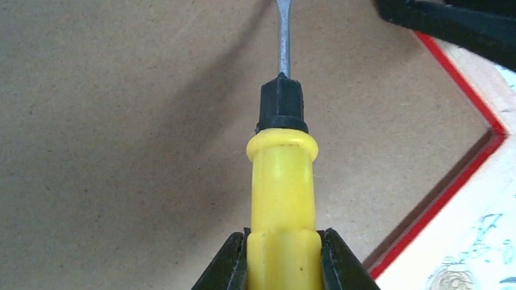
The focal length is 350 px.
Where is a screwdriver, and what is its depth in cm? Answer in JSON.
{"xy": [283, 240], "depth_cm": 7.9}
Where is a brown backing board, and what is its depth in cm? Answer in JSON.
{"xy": [103, 26], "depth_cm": 12.9}
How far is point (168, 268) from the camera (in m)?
0.13
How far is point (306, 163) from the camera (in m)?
0.09
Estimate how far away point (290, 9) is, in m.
0.14
